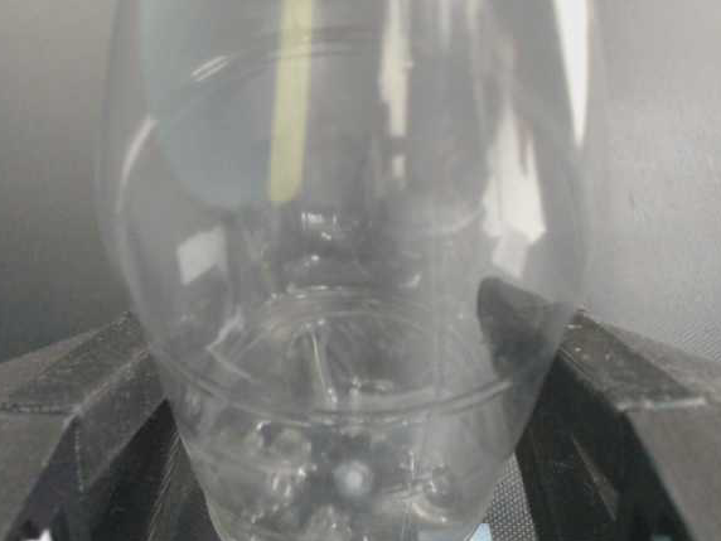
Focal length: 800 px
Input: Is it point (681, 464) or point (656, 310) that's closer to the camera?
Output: point (681, 464)
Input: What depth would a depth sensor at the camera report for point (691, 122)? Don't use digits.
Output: six inches
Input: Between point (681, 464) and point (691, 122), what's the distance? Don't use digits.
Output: four inches
